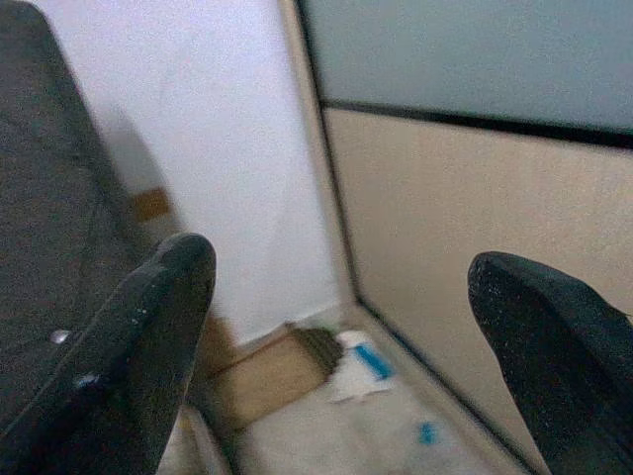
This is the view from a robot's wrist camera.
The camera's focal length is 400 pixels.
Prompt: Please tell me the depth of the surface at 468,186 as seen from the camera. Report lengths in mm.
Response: 562 mm.

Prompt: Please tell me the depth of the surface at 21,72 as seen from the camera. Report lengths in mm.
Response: 474 mm.

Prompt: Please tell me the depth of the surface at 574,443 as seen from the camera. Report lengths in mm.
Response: 66 mm.

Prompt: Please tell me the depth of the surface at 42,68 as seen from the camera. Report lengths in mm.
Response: 488 mm.

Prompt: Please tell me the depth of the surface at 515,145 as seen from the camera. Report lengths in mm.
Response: 464 mm.

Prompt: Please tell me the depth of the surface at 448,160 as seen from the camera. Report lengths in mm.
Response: 582 mm.

